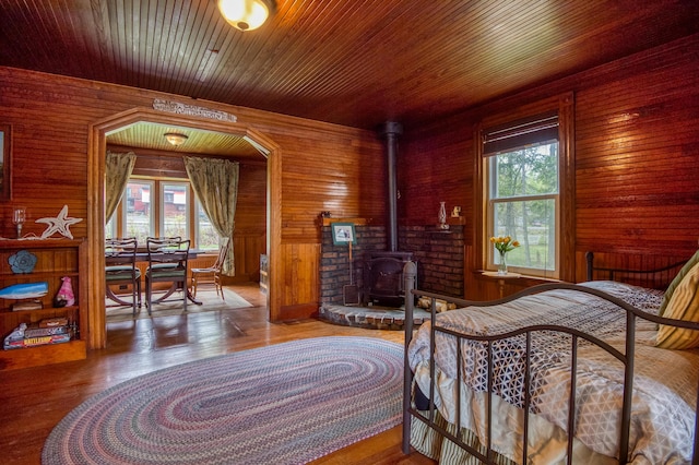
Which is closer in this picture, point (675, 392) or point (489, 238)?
point (675, 392)

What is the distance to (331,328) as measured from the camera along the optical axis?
4121 millimetres

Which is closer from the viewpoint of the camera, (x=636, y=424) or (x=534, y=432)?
(x=636, y=424)

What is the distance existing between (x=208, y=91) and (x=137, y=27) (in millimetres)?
1165

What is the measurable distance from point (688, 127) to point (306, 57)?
294 centimetres

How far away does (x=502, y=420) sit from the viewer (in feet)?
4.70

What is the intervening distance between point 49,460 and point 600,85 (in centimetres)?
459

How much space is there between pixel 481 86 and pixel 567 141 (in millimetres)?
956

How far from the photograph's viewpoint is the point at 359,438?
1.96 m

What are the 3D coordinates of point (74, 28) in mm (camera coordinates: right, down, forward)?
(-1903, -1411, 2463)

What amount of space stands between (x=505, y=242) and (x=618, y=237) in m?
0.94

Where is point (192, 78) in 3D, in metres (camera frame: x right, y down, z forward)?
(-1.46, -1.44, 3.32)

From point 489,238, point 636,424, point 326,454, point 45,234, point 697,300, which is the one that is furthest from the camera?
point 489,238

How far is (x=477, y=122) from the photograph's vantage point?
13.3 feet

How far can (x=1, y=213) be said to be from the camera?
307cm

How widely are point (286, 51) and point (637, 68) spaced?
9.27ft

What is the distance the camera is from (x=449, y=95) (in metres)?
3.72

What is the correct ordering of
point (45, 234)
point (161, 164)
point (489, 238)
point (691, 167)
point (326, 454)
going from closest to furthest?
1. point (326, 454)
2. point (691, 167)
3. point (45, 234)
4. point (489, 238)
5. point (161, 164)

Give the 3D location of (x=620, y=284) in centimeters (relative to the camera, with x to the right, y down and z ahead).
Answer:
(210, 40, 275)

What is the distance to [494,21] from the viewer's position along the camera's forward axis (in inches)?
94.3

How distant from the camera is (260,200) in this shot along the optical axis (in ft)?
24.8

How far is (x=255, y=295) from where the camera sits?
6.10 m

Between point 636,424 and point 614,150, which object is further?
point 614,150
